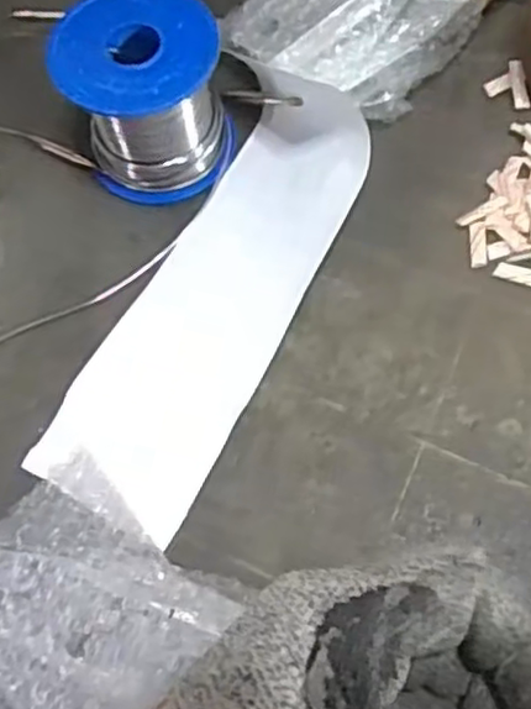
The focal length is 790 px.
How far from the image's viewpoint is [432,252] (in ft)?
1.045

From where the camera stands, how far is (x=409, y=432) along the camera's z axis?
0.291 m

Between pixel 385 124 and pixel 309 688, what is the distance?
9.61 inches

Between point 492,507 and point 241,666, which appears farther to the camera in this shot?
point 492,507

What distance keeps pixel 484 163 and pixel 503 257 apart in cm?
4.6

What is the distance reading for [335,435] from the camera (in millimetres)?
293

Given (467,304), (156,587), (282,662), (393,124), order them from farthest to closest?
(393,124), (467,304), (156,587), (282,662)

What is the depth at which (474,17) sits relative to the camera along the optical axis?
1.127 feet

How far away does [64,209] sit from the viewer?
0.333 meters

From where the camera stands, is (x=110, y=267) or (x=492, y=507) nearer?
(x=492, y=507)

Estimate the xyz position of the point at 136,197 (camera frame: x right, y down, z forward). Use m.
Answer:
(-0.055, -0.068, 0.340)

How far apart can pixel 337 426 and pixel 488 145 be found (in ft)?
0.465

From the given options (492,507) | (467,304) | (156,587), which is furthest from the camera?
(467,304)

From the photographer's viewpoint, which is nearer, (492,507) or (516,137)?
(492,507)

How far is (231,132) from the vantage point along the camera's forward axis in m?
0.342

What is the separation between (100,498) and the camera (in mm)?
272

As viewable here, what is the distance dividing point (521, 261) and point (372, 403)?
8.6 cm

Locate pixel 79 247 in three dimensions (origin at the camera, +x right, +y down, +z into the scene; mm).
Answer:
(-77, -45, 332)

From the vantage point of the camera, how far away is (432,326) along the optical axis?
307 mm

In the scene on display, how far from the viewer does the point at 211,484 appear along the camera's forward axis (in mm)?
288

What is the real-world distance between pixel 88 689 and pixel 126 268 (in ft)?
0.533

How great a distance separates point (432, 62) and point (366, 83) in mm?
35

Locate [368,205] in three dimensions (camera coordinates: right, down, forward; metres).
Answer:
(0.043, -0.063, 0.328)
